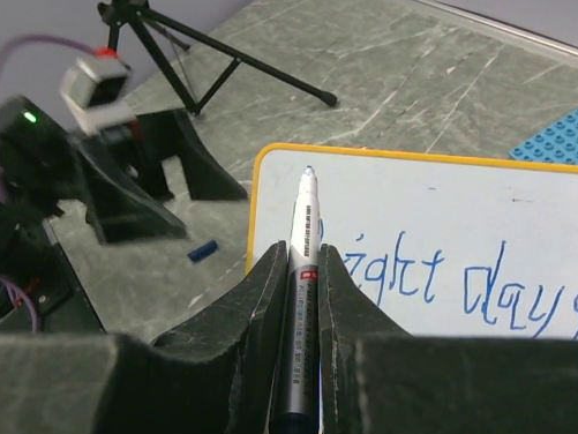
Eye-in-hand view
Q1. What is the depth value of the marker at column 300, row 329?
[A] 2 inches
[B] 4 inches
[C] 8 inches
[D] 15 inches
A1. B

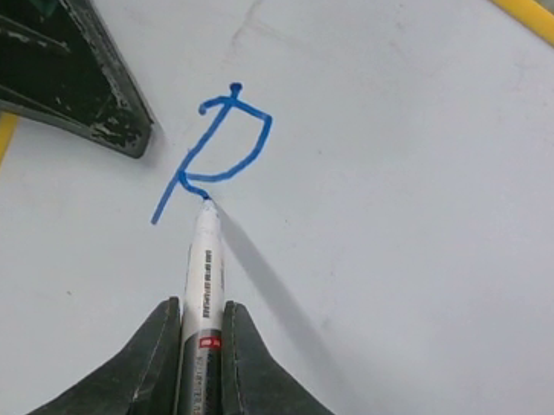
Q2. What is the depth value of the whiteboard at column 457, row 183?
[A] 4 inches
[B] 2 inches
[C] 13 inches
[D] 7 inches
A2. D

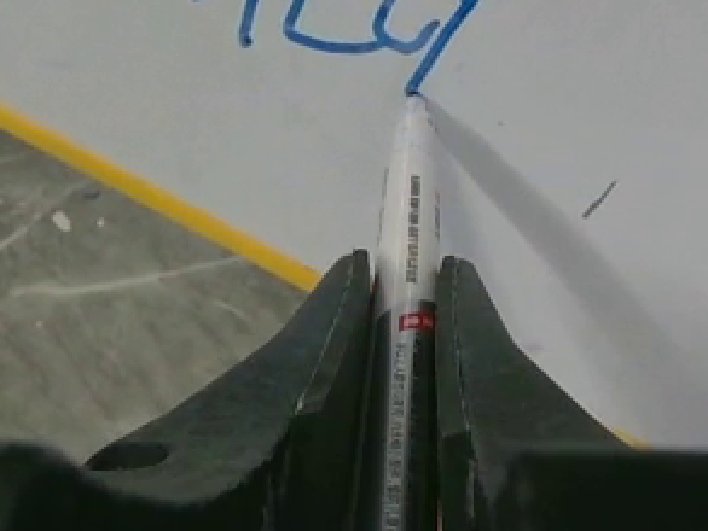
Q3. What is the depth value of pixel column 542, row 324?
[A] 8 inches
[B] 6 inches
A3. A

